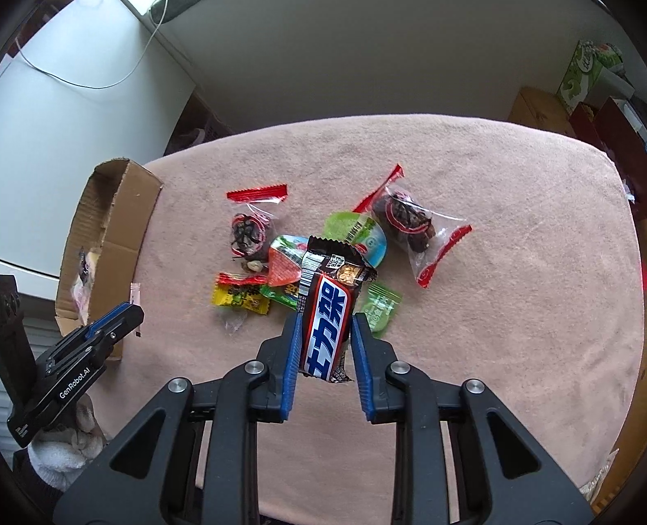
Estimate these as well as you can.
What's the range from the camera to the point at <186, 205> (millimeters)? 248 mm
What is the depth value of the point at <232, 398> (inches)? 2.4 in
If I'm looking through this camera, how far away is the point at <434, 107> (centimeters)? 60.7 cm
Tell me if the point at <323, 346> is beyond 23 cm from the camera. no
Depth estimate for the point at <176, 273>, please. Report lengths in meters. 0.233 m
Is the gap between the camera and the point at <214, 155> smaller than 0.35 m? yes
